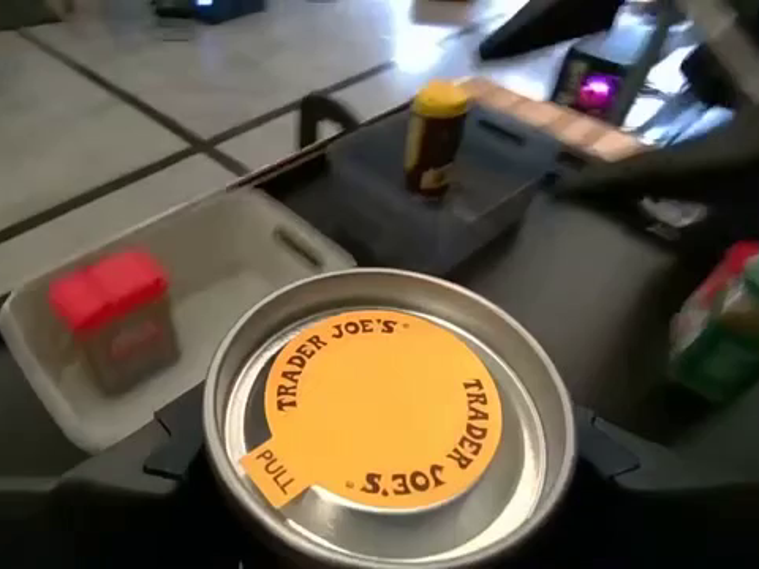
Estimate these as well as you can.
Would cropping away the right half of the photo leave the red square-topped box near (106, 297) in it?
yes
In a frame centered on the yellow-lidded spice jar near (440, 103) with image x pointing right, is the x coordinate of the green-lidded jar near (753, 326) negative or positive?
positive
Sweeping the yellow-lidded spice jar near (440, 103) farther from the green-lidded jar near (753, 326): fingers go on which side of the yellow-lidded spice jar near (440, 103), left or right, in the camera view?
right
